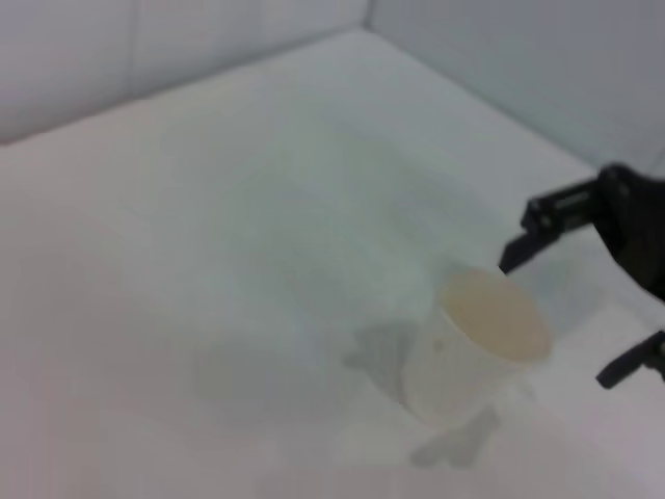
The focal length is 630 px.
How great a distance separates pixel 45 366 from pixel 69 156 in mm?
186

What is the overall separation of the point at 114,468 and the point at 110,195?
20.6 centimetres

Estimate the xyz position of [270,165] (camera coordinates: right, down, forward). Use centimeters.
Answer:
(-4.8, -7.5, 55.1)

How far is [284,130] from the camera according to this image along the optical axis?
601mm

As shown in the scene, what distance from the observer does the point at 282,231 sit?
492 millimetres

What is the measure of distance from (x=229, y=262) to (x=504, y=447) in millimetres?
222

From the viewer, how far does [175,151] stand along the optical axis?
20.33 inches

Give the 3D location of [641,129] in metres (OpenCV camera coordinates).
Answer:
(0.357, -0.139, 0.722)

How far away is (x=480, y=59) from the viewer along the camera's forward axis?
0.778 meters

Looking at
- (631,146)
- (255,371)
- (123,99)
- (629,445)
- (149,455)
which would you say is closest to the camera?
(149,455)

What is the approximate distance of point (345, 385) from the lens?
15.90 inches

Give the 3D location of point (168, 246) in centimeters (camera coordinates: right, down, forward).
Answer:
(-10.8, -0.4, 43.6)

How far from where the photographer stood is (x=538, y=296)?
0.554m

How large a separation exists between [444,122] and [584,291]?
0.263 m

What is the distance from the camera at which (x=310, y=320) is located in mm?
434

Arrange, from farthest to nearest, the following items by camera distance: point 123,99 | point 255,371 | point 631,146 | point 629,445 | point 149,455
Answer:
point 631,146, point 123,99, point 629,445, point 255,371, point 149,455

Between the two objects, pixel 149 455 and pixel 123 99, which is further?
pixel 123 99

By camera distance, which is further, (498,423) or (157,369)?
(498,423)

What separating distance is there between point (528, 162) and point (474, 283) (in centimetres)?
39.5

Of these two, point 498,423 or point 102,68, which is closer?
point 498,423

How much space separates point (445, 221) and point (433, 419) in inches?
9.02

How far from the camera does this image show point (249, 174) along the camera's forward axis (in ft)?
1.741

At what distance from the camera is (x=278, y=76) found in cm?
67.7
